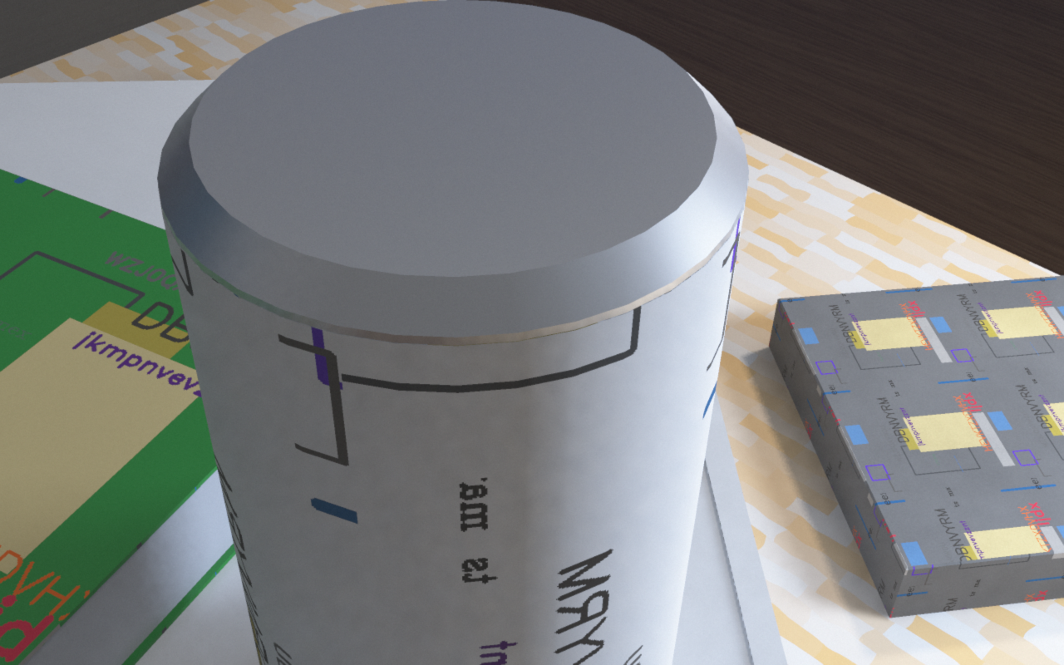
Estimate the true distance between pixel (x=221, y=499) and pixel (x=369, y=514). Give it in m. -> 0.112
I'd like the distance from the camera to pixel (x=369, y=514). Give it in m. -> 0.132
which one is more distant pixel (x=871, y=548) or pixel (x=567, y=621) -> pixel (x=871, y=548)
what depth is pixel (x=312, y=562) at
Give it in m. -> 0.143
